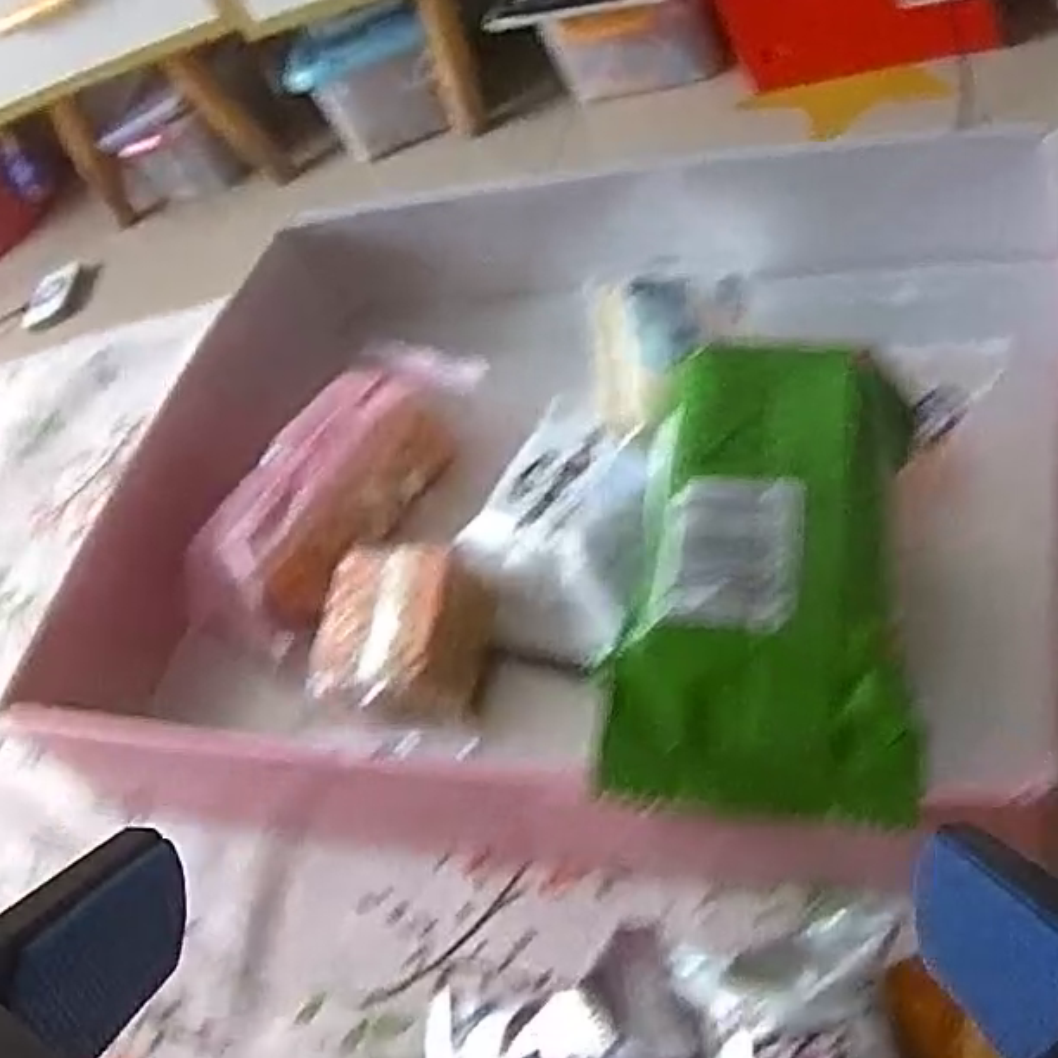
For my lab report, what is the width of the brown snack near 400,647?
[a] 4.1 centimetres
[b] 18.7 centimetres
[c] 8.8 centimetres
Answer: a
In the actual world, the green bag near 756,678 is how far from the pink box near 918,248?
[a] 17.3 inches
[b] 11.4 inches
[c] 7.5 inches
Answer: c
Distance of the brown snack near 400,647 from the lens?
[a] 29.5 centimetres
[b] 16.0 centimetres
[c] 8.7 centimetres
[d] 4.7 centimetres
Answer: a
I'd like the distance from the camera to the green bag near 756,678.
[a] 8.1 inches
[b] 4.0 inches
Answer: a
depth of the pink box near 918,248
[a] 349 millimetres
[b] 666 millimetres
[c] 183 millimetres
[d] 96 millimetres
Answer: a
